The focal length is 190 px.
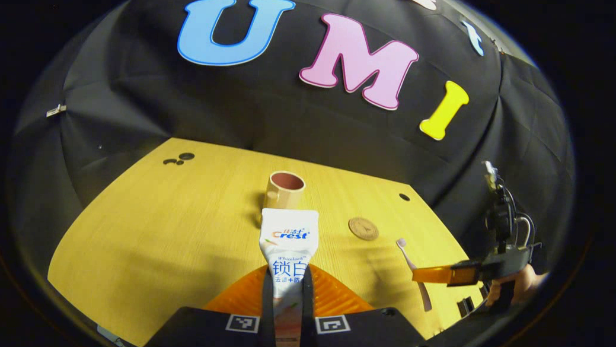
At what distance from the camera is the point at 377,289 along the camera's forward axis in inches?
11.57

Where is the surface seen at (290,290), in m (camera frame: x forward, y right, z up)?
(0.101, -0.010, -0.086)

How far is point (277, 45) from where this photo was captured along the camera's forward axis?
0.41m

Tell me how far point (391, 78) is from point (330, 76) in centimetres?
19.4

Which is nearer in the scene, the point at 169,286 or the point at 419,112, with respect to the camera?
the point at 169,286

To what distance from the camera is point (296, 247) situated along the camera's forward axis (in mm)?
130

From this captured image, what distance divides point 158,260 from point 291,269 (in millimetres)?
269

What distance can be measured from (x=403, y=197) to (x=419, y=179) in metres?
0.18

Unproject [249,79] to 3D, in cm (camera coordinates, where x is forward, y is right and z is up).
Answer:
(47.5, -16.2, 31.5)

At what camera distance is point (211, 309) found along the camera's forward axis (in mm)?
63

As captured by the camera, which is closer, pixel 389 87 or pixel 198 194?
pixel 198 194

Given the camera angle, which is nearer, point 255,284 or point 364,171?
point 255,284

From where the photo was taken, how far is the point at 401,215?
57.0 centimetres

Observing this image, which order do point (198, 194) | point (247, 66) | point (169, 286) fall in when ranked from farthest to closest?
point (247, 66) > point (198, 194) > point (169, 286)

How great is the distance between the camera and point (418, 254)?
409 millimetres

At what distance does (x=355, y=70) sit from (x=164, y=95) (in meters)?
0.62

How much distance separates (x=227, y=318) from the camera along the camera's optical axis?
54 millimetres

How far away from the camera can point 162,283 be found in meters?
0.18

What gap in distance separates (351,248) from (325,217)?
10.9cm

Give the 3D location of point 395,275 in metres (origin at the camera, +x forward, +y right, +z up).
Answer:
(0.337, 0.205, -0.254)

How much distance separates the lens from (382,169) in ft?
2.42

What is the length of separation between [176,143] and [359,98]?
2.176 ft

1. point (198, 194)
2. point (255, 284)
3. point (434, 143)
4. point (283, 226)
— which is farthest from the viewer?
point (434, 143)
